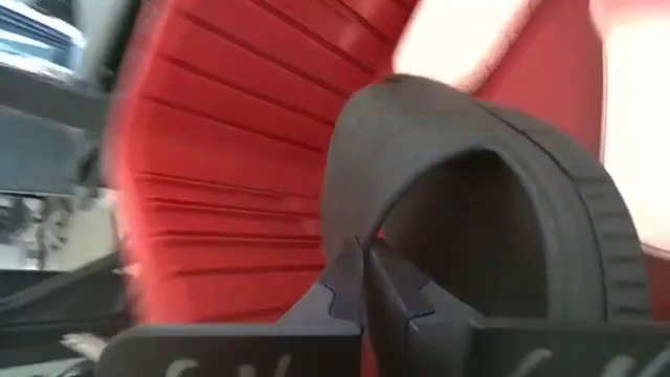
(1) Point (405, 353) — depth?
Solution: 65 mm.
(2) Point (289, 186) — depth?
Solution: 344 mm.
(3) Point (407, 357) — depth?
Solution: 64 mm.
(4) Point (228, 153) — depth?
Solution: 305 mm.
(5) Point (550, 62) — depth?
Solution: 249 mm.
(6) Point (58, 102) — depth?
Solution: 373 mm.
